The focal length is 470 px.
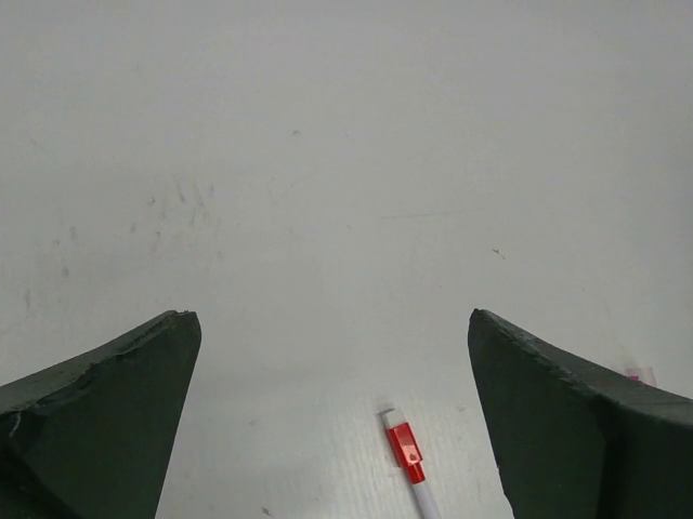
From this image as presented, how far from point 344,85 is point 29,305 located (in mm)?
267

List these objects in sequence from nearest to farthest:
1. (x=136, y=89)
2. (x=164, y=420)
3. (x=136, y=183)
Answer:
(x=164, y=420) → (x=136, y=183) → (x=136, y=89)

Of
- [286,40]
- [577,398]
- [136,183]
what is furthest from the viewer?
[286,40]

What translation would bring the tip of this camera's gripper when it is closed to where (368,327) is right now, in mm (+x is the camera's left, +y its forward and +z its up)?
(-19, 152, -24)

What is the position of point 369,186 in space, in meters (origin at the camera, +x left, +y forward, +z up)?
(-0.017, 0.342, 0.053)

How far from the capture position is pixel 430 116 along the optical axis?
38.0cm

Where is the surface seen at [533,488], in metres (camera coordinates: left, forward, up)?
(-0.040, 0.100, -0.049)

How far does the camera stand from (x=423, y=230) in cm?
33.8

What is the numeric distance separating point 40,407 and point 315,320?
22.6 cm

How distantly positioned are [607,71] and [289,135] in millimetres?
325

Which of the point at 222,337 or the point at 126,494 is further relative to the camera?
the point at 222,337

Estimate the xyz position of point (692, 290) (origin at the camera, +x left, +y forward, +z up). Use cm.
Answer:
(-27.3, 37.4, -2.4)

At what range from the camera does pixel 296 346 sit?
11.27 inches

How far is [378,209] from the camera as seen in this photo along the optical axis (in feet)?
1.104

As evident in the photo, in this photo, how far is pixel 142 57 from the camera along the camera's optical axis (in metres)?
0.342

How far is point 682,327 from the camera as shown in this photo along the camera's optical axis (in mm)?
358

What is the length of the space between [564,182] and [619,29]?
0.223 metres

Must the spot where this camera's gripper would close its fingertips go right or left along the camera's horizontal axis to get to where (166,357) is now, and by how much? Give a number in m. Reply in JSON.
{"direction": "left", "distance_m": 0.043}

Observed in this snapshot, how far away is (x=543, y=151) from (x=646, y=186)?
99mm

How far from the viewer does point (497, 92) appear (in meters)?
0.408

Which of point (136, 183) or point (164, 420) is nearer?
point (164, 420)

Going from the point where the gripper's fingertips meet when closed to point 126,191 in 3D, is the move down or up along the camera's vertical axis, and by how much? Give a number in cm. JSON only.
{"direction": "up", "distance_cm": 6.3}

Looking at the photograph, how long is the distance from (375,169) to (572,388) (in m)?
0.278

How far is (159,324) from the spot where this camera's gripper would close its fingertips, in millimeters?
51

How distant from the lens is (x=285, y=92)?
0.357 meters

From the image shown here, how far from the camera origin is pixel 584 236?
0.370 meters

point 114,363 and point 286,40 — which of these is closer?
point 114,363
